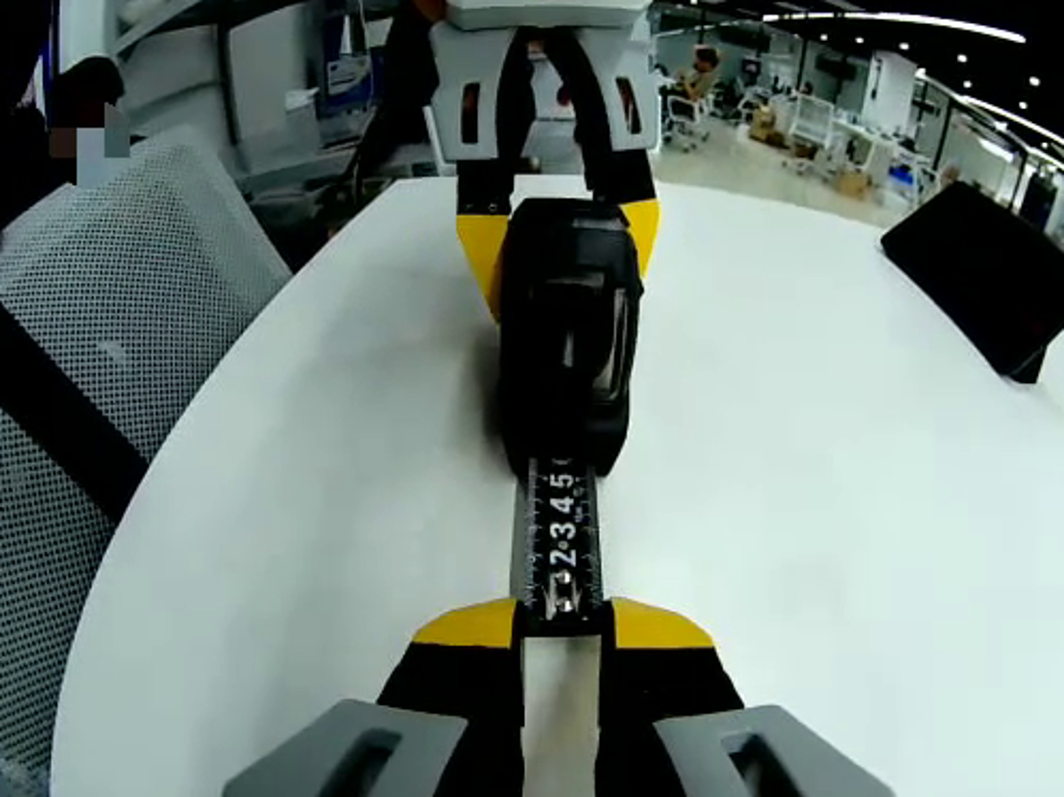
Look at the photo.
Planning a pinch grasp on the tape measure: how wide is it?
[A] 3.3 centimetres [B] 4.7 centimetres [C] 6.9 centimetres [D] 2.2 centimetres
D
